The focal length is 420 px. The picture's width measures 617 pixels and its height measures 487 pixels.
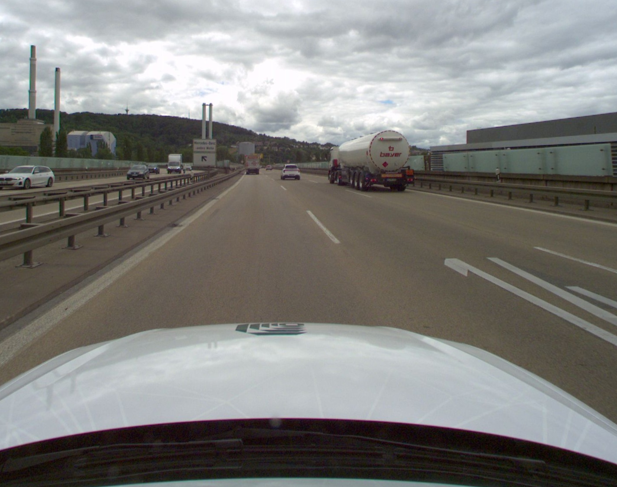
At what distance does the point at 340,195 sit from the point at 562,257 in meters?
13.5

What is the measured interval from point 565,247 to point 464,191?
1386 cm

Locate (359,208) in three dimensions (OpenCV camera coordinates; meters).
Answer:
(1.68, -1.22, 14.81)

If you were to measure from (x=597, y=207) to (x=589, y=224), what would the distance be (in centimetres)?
378

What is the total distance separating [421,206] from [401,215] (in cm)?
309

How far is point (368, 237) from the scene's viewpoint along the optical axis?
9.13m

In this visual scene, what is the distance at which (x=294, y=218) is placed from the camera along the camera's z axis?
12345 mm

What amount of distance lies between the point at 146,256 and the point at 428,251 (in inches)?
193

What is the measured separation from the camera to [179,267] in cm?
637

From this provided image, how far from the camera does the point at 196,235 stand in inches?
365

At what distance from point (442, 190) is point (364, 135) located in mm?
6536

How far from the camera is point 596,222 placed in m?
11.5

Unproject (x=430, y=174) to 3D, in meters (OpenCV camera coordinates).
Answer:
(7.74, -4.51, 27.94)

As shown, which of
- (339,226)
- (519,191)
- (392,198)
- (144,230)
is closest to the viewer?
(144,230)

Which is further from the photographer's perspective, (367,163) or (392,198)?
(367,163)

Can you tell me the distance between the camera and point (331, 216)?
42.0 feet

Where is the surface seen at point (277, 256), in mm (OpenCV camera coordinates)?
(-566, 198, 7179)

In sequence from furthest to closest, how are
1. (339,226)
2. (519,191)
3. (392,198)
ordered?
(392,198) > (519,191) > (339,226)

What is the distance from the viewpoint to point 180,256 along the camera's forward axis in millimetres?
7044

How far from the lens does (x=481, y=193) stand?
21036 mm

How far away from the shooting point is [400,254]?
742 centimetres

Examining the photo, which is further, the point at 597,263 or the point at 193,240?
the point at 193,240

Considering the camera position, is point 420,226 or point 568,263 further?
point 420,226
